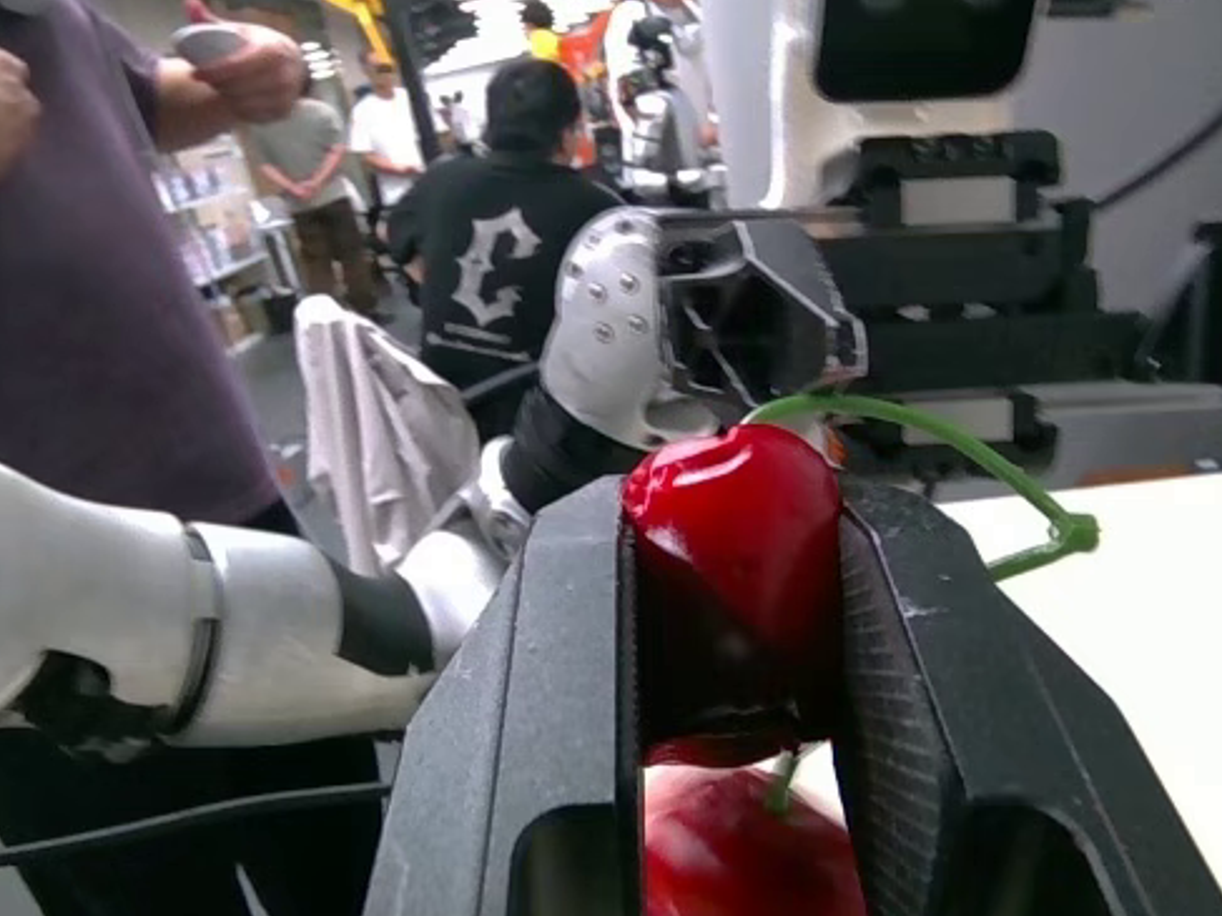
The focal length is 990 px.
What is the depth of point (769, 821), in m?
0.10
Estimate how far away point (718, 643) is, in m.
0.08
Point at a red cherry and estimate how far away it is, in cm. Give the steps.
Pixel: (736, 510)
Edge pixels: (725, 434), (753, 759)
Size in the image = √((753 − 725)² + (759 − 434)²) = 326 px
Actual size ≈ 2.8 cm
Depth = focal length × actual size / size in the image = 990 × 2.8 / 326 = 8.5 cm
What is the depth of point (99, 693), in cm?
26.9
